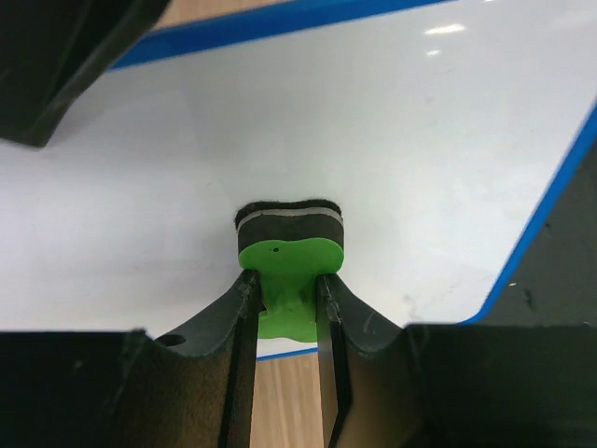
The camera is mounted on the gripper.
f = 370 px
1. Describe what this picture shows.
A gripper's two dark fingers are at a green and black object over a white board with a blue edge, with a wood-coloured surface partly visible beneath.
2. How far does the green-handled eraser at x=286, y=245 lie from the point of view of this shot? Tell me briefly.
Approximately 0.121 meters.
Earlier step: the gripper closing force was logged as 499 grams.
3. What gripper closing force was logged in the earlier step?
The logged closing force was 499 grams.
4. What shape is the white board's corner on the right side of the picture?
The corner is rounded.
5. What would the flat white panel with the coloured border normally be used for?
Writing and drawing with markers
